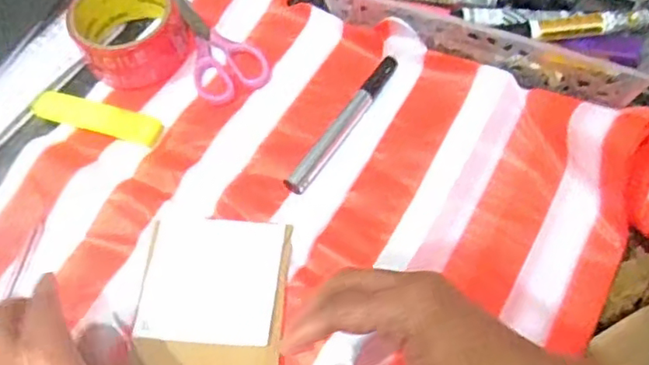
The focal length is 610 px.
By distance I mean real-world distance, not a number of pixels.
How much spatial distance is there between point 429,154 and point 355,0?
135 mm

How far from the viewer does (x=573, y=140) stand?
413 mm

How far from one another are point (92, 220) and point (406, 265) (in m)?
0.232

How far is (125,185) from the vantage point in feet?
1.494

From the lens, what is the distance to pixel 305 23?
20.08 inches

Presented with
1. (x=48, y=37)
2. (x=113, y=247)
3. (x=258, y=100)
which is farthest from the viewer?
(x=48, y=37)

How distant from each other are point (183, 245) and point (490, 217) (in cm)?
21.6

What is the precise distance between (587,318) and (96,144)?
1.228ft

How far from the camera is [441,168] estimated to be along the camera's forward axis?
44.2cm

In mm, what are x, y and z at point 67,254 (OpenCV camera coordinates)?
(-184, 52, 431)

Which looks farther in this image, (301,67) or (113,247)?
(301,67)

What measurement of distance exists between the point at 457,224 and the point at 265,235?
134 mm

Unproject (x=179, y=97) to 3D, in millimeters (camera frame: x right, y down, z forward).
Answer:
(-117, -69, 488)

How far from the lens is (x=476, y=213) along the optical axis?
42.0 centimetres

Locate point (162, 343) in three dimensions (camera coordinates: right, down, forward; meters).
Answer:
(-0.105, 0.104, 0.388)

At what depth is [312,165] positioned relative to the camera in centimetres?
44.6

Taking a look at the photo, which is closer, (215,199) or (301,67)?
(215,199)

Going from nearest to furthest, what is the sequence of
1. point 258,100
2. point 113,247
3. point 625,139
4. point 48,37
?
1. point 625,139
2. point 113,247
3. point 258,100
4. point 48,37

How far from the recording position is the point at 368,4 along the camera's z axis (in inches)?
18.74

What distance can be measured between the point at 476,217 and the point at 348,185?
0.302 ft

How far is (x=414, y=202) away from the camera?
43.1 centimetres

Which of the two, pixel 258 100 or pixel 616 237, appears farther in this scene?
pixel 258 100

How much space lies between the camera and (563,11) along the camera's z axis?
1.546 feet
